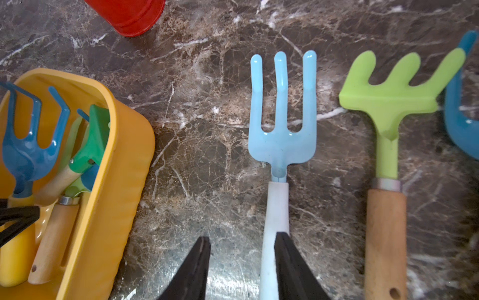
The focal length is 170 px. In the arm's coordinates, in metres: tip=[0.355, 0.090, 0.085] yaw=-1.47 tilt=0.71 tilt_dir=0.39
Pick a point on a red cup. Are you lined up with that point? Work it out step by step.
Red cup: pixel (127, 15)
Where the gripper would land, going straight down: (260, 223)
Error right in the image ≈ -0.161 m
Error up in the image ≈ 0.229 m
Image right, in the arm's axes = (cos(yaw), sin(yaw)) = (cos(-1.47), sin(-1.47)) = (0.101, -0.995)
Image up, in the arm's axes = (-sin(yaw), cos(yaw)) = (0.995, 0.101)
Move = error right × image right + error up × image up = -0.161 × (0.101, -0.995) + 0.229 × (0.995, 0.101) = (0.212, 0.183) m
Goal = tip + move = (0.355, 0.090) + (0.212, 0.183) = (0.567, 0.273) m
Distance to move = √(0.212² + 0.183²) = 0.280 m
Lined up (within 0.02 m)? 0.280 ≥ 0.02, so no
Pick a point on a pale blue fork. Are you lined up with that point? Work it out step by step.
Pale blue fork: pixel (281, 135)
Where the gripper would land, going straight down: (260, 223)
Error right in the image ≈ 0.023 m
Error up in the image ≈ 0.077 m
Image right, in the arm's axes = (cos(yaw), sin(yaw)) = (cos(-1.47), sin(-1.47)) = (0.101, -0.995)
Image up, in the arm's axes = (-sin(yaw), cos(yaw)) = (0.995, 0.101)
Move = error right × image right + error up × image up = 0.023 × (0.101, -0.995) + 0.077 × (0.995, 0.101) = (0.079, -0.015) m
Goal = tip + move = (0.355, 0.090) + (0.079, -0.015) = (0.434, 0.075) m
Distance to move = √(0.079² + (-0.015)²) = 0.080 m
Lined up (within 0.02 m)? 0.080 ≥ 0.02, so no
